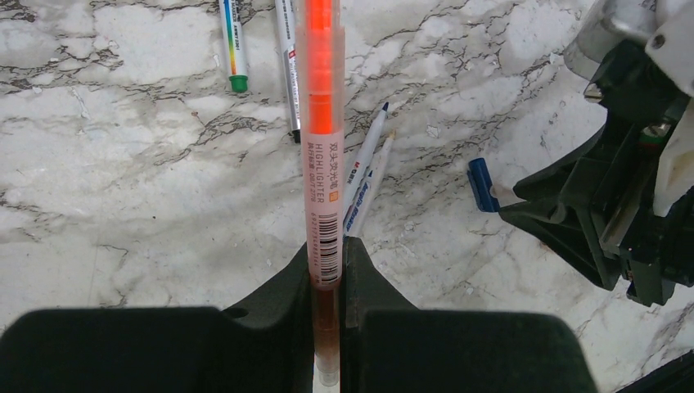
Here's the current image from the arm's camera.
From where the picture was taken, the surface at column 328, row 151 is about 82 millimetres away.
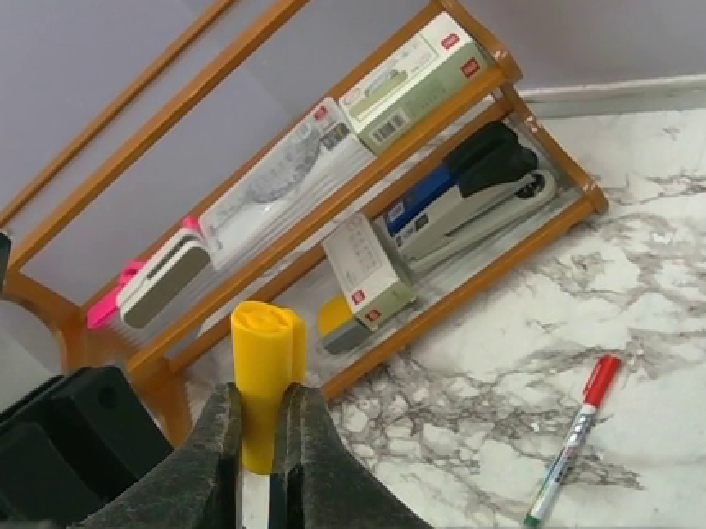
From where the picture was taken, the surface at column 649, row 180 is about 618 millimetres away.
